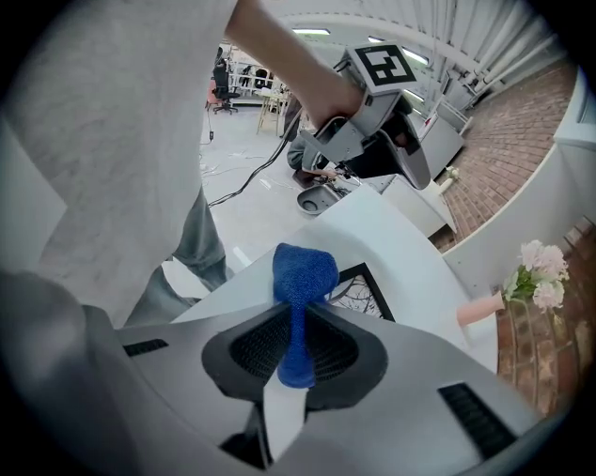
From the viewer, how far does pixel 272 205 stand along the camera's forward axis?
50.50 inches

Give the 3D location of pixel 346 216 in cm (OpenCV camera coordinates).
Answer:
(10.2, -4.5, 29.0)

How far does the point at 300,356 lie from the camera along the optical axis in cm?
9.6

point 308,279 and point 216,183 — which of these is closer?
point 308,279

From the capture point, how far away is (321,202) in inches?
56.43

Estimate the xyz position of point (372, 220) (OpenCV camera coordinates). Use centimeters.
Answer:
(17.6, -4.1, 31.3)

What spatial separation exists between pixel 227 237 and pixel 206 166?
1.00 metres

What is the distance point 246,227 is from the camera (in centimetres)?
109.3

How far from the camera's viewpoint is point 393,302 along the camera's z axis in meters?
0.21

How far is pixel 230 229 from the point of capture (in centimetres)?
104.4

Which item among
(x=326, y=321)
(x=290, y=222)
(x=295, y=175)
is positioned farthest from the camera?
(x=295, y=175)

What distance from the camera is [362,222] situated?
294 mm

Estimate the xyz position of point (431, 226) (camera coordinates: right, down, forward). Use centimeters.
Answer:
(89.3, -6.8, 74.8)

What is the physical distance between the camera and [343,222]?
275 millimetres

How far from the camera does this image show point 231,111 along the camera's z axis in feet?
8.46

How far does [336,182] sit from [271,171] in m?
0.89

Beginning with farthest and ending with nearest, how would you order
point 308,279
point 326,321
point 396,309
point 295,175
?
1. point 295,175
2. point 396,309
3. point 308,279
4. point 326,321

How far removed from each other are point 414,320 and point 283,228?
41.76 inches

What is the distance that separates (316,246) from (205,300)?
0.545 ft

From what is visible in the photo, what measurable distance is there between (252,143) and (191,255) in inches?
83.68

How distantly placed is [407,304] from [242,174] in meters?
1.66

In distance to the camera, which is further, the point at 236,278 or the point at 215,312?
the point at 236,278

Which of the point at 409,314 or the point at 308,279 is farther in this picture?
the point at 409,314
